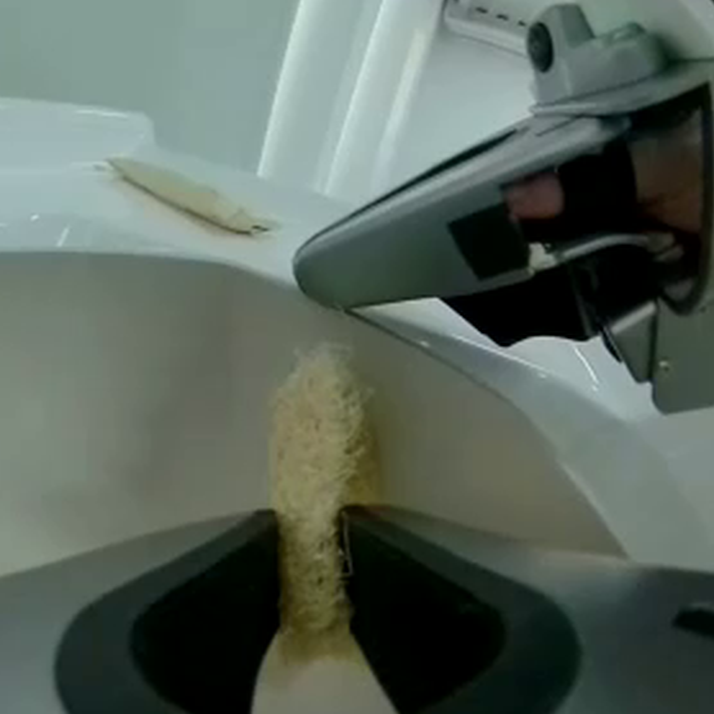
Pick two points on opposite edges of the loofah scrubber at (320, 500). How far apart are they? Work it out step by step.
Real size ~ 2.5 cm
Endpoints: (270, 500), (360, 500)
Size in the image = 360 - 270 = 90 px
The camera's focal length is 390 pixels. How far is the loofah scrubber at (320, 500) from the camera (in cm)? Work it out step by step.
Distance from the camera = focal length * real size / size in the image = 390 * 2.5 / 90 = 10.8 cm
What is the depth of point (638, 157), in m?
0.075
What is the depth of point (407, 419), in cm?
12.9
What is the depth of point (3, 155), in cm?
22.8
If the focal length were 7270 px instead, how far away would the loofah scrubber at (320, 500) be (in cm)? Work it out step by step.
Distance from the camera = focal length * real size / size in the image = 7270 * 2.5 / 90 = 201.9 cm
